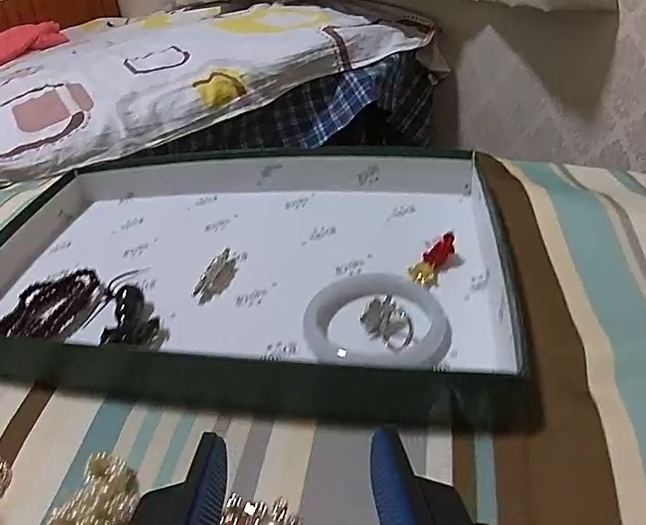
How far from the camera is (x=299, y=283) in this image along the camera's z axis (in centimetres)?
28.2

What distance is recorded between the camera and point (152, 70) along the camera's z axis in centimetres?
78.3

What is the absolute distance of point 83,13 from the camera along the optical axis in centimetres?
223.2

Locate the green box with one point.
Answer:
(230, 389)

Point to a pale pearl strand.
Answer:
(91, 512)

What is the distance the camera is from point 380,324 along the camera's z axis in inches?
9.56

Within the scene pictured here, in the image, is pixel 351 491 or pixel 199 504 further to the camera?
pixel 351 491

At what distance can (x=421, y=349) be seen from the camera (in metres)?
0.23

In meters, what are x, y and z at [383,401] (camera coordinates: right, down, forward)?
(0.024, 0.053, 0.188)

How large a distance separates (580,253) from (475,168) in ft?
0.31

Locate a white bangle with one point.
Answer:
(377, 328)

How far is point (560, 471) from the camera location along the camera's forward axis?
168 millimetres

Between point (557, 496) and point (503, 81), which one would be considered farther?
point (503, 81)

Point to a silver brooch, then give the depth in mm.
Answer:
[217, 275], 296 mm

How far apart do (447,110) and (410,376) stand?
3.097ft

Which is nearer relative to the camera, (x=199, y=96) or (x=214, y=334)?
(x=214, y=334)

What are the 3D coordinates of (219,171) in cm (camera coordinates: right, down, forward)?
(-7.9, -7.1, 37.7)

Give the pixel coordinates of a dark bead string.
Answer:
(58, 299)

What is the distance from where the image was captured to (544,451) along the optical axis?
177 millimetres

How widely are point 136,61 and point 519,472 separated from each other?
88.9cm

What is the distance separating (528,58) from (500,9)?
0.10 metres

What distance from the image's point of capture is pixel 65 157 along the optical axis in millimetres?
631
